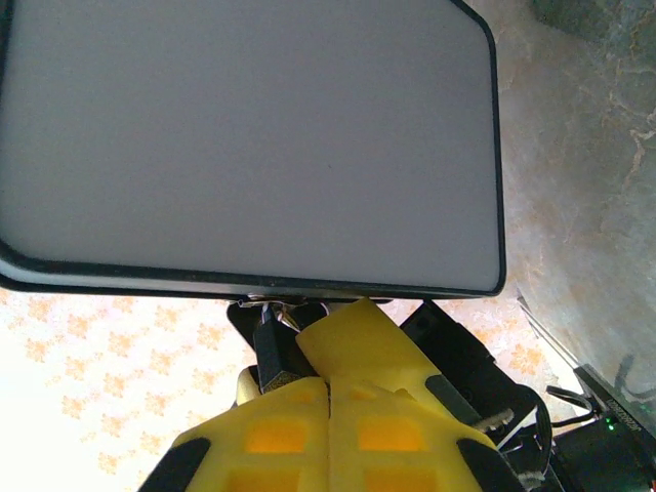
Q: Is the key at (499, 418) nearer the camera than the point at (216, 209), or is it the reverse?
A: The point at (216, 209)
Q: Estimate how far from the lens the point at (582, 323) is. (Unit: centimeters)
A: 33.6 centimeters
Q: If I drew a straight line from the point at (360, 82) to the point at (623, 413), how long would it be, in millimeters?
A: 397 millimeters
